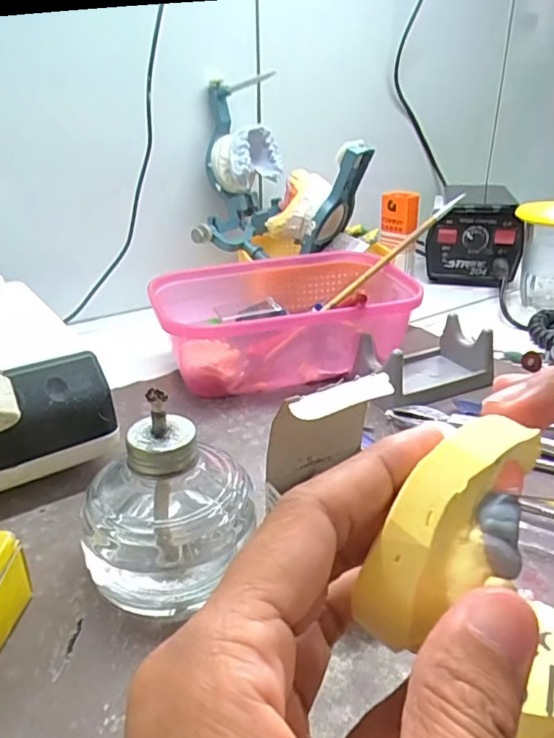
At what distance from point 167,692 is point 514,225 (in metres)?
0.590

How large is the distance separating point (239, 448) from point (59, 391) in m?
0.111

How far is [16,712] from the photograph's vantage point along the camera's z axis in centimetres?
19.4

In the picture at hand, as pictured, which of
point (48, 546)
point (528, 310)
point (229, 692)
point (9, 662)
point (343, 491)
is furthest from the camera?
point (528, 310)

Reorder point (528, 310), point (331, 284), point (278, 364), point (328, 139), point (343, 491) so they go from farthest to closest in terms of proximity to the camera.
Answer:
1. point (328, 139)
2. point (528, 310)
3. point (331, 284)
4. point (278, 364)
5. point (343, 491)

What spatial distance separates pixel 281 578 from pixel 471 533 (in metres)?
0.044

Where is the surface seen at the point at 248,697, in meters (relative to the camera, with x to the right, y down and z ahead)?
(-0.005, 0.054, 0.091)

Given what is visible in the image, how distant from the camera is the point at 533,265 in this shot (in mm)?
535

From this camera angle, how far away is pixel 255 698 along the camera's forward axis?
0.091 meters

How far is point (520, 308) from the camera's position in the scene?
57.3 centimetres

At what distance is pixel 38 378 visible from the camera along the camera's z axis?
0.286 meters

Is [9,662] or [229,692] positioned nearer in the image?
[229,692]

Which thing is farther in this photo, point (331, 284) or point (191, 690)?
point (331, 284)

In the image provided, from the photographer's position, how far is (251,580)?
0.108 m

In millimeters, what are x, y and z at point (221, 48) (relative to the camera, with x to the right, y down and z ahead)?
(-51, -292, 505)

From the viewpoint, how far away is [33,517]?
0.934 feet

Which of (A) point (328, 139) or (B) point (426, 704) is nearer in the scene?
(B) point (426, 704)

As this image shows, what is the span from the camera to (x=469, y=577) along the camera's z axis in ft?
0.388

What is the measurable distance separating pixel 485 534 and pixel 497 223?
1.788 feet

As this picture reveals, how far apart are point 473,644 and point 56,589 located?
19.6 cm

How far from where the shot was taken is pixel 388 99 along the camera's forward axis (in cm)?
66.3

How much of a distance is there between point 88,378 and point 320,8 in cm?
42.9

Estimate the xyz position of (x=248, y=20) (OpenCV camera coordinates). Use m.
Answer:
(-0.025, -0.315, 0.501)
